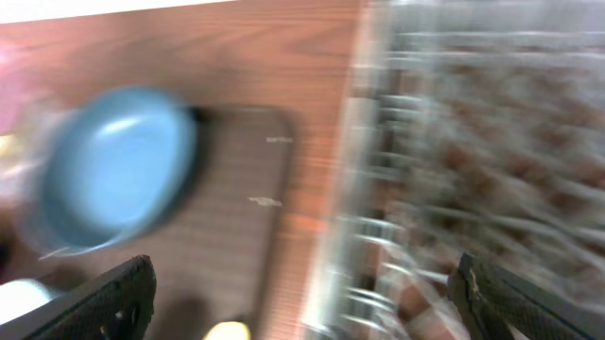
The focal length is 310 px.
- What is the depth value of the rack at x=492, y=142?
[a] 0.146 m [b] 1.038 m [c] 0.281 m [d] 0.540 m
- c
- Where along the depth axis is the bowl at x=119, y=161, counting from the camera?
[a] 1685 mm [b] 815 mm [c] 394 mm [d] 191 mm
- c
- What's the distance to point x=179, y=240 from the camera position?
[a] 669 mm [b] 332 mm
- b
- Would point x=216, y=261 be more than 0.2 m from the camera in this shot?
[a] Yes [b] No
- a
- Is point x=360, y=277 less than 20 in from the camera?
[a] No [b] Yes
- b
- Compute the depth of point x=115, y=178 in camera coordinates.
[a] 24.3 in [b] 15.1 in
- b
